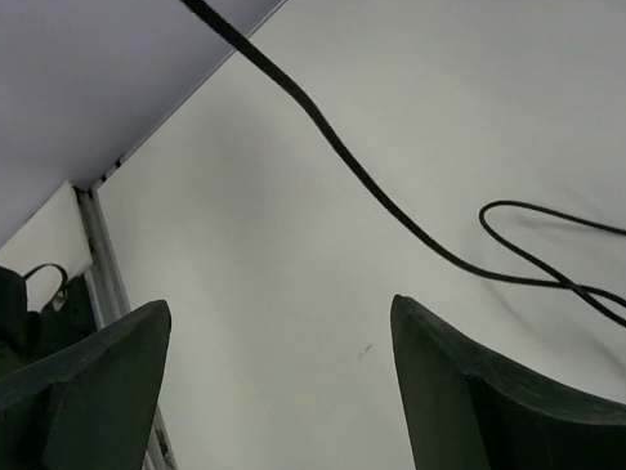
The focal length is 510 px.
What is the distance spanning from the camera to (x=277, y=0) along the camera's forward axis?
2.249 feet

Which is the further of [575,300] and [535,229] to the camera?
[535,229]

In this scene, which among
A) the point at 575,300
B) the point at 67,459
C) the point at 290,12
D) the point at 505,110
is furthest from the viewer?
the point at 290,12

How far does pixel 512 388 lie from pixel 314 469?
30.1 cm

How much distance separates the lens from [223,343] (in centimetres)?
44.0

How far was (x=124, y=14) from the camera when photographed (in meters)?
0.622

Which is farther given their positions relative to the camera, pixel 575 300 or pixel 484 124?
pixel 484 124

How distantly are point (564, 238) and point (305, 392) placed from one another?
0.208m

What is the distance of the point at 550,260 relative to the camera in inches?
12.85

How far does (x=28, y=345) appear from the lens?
467 millimetres

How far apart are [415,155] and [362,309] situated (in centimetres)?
13.5

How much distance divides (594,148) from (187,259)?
0.368 m

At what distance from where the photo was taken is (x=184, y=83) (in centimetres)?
70.7

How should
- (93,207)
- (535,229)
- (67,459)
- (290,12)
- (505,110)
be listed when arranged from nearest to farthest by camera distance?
1. (67,459)
2. (535,229)
3. (505,110)
4. (290,12)
5. (93,207)

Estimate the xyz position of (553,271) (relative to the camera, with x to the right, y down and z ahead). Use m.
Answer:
(0.151, 0.023, 0.323)

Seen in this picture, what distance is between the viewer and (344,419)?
1.156ft

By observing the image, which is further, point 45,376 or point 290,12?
point 290,12

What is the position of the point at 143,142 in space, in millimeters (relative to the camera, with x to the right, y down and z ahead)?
(-225, -123, 670)

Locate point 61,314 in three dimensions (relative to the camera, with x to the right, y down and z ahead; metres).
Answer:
(-0.292, 0.092, 0.576)

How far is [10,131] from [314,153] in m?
0.432

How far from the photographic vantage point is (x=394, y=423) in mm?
333

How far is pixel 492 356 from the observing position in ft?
0.325

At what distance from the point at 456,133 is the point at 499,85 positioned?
0.050 m
